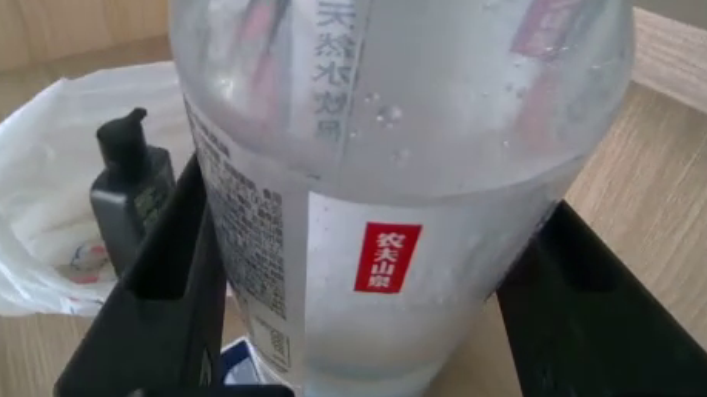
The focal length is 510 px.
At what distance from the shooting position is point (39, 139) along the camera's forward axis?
0.363 m

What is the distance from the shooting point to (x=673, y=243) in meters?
0.398

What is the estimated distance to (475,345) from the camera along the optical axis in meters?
0.400

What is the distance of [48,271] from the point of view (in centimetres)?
31.9

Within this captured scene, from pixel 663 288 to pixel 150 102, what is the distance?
432mm

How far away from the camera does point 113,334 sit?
0.237 feet

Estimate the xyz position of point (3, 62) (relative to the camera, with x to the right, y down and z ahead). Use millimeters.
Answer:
(-487, -190, 647)

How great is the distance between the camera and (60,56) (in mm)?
686

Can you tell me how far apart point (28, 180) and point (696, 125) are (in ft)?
1.655

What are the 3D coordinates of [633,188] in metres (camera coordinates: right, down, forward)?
(0.213, -0.009, 0.406)

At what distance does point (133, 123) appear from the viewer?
33.8 cm

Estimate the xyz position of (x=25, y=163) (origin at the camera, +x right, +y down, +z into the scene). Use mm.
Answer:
(-260, -27, 374)

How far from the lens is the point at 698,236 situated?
1.251 ft

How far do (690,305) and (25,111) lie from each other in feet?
1.672

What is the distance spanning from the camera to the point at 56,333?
0.366 meters

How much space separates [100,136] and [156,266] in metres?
0.288

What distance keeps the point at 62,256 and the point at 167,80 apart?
170 mm

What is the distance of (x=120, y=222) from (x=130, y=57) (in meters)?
0.442
